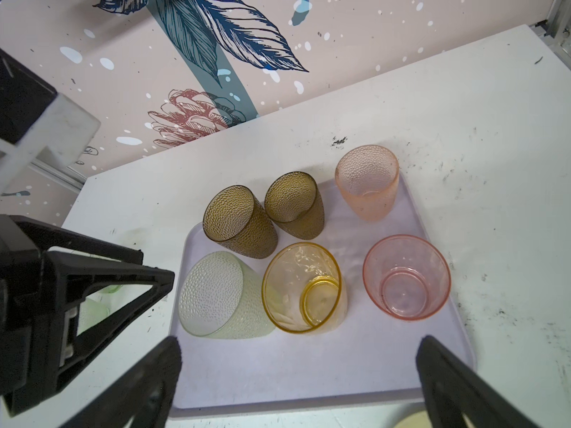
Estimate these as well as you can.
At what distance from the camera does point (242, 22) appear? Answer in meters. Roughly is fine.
Roughly 0.43 meters
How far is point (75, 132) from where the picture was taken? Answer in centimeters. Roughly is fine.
Roughly 13 centimeters
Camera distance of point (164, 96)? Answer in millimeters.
Roughly 559 millimeters
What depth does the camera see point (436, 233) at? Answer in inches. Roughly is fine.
Roughly 11 inches
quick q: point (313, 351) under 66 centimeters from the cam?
Yes
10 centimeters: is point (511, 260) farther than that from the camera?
Yes
